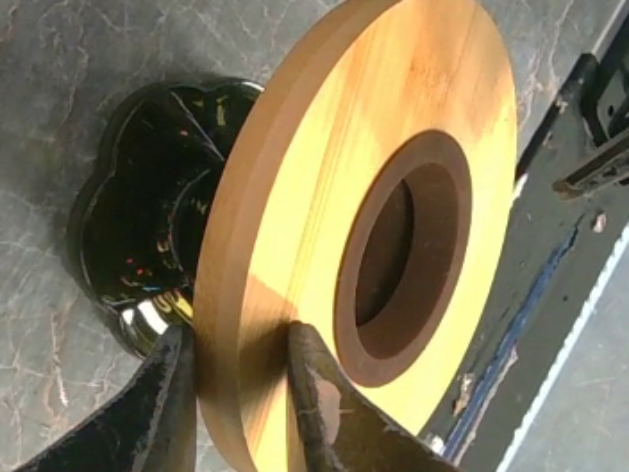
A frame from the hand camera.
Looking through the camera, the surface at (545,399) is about 18 inches away.
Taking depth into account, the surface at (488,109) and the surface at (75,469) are 6 inches apart.
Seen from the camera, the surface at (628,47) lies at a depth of 17 inches.
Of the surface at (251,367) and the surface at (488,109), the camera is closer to the surface at (251,367).
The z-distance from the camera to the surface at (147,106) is 10 inches.
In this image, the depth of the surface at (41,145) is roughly 9 inches.
